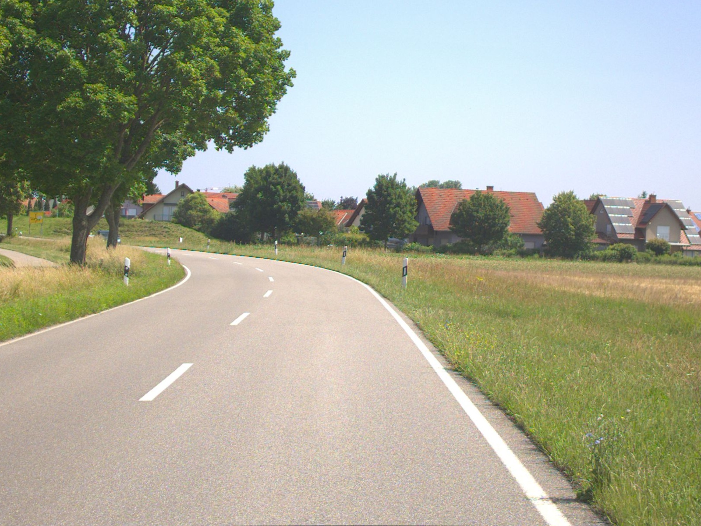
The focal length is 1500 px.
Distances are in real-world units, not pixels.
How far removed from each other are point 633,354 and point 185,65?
2943cm

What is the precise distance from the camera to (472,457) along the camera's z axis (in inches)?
408

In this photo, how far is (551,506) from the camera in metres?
8.48

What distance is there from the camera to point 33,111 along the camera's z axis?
45811mm

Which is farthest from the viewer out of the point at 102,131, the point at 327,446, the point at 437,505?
the point at 102,131

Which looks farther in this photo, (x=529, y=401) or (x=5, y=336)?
(x=5, y=336)

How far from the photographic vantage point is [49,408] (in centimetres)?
1324

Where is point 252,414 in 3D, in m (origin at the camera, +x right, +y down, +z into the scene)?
(-0.84, 1.28, 12.76)

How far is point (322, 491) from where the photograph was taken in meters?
8.90

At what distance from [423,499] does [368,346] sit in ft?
38.7

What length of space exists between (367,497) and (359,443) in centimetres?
223

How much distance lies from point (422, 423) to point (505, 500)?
11.5 feet

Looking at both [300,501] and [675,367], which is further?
[675,367]

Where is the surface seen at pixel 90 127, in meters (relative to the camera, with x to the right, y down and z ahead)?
(-8.46, -4.37, 48.73)

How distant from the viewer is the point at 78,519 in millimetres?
8014

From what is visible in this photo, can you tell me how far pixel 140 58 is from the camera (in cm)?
4609

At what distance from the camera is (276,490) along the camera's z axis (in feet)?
29.1

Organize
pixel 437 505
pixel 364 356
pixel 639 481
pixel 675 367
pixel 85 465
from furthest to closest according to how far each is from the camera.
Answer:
pixel 364 356 → pixel 675 367 → pixel 85 465 → pixel 437 505 → pixel 639 481

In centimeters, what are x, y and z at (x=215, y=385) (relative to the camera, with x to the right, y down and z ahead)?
(-136, 123, 1506)

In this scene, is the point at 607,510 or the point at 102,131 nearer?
the point at 607,510

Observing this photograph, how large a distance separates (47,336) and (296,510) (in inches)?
573

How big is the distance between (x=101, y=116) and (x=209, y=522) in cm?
3737

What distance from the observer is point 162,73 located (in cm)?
4555
